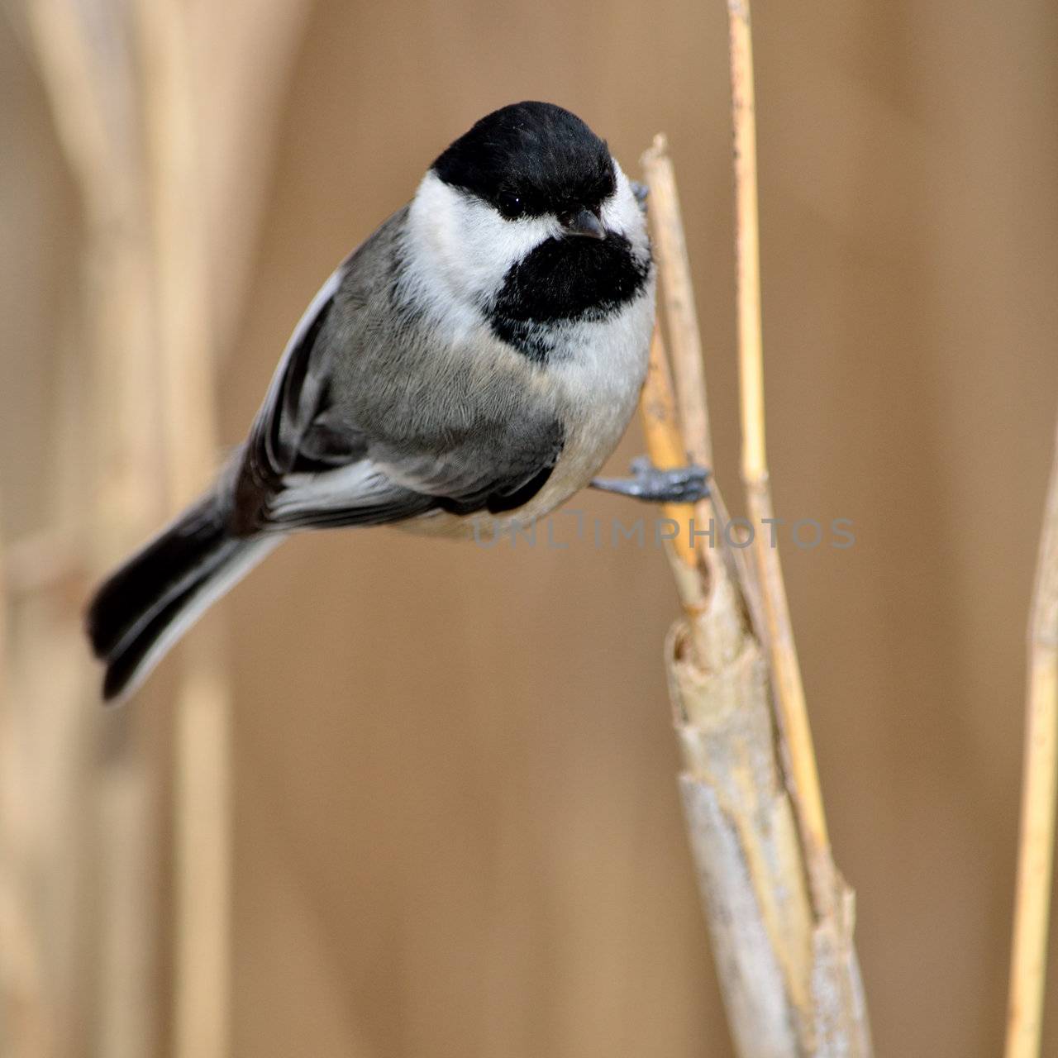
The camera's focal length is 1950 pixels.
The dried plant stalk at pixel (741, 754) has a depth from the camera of 25.2 centimeters.
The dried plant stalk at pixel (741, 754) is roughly 1.2 centimeters across.
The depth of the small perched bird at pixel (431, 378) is 29.6 centimeters.
